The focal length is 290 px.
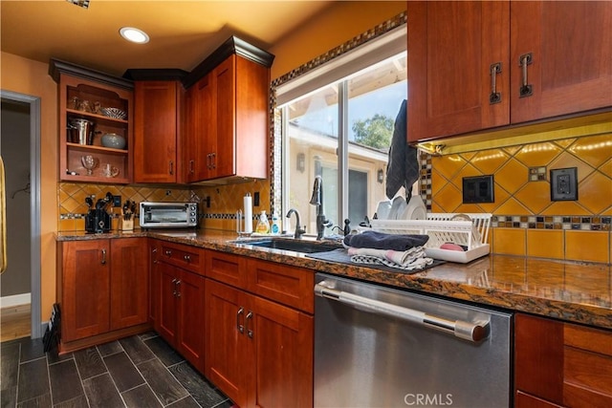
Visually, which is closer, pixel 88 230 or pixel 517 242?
pixel 517 242

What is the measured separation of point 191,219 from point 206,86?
4.25ft

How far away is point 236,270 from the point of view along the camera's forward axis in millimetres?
1483

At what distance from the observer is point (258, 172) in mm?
2314

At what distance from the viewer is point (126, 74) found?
8.90 feet

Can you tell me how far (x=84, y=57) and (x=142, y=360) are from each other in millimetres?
2532

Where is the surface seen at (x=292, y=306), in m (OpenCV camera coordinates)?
(-0.06, 0.42, 1.18)

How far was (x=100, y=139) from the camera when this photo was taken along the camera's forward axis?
9.14 ft

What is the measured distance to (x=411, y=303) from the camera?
0.81 meters

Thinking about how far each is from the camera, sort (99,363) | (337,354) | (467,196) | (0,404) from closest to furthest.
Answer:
1. (337,354)
2. (467,196)
3. (0,404)
4. (99,363)

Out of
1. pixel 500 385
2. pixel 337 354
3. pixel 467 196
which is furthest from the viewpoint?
pixel 467 196

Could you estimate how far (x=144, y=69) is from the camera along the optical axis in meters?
2.65

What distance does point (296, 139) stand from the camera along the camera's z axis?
238 cm

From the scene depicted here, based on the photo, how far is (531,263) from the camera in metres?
1.02

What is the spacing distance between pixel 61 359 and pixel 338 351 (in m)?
2.26

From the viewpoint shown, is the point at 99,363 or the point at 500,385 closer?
the point at 500,385

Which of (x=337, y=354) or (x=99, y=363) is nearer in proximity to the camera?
(x=337, y=354)

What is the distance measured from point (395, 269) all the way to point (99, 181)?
9.06ft

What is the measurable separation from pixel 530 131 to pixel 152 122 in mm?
2854

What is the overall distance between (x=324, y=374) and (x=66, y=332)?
7.15 ft

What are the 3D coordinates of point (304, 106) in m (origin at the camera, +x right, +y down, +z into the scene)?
(-0.01, -0.79, 2.32)

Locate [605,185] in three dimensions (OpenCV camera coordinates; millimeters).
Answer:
(1034, -63, 988)

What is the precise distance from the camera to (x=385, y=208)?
145 centimetres
